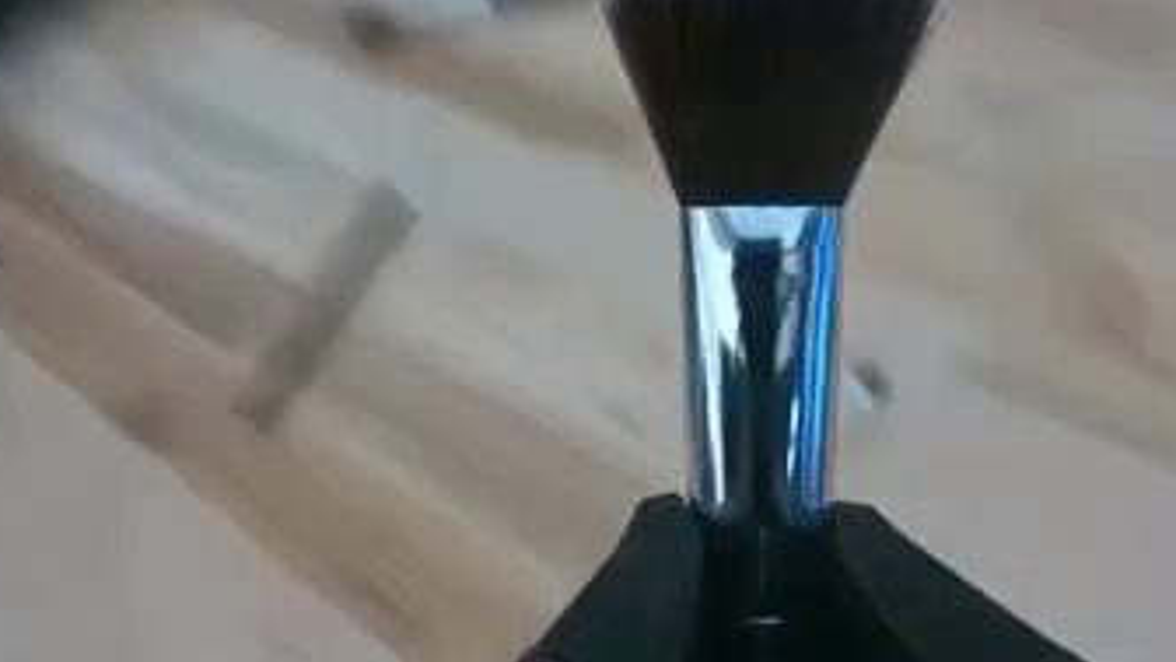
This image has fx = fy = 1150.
What's the z-distance of the silver ferrule seen at (761,250) from the camera?
9.2 cm

Planning a pinch grasp on the silver ferrule seen at (761,250): how wide is it?
1.2 cm

Check the length of the silver ferrule seen at (761,250).
2.6 cm

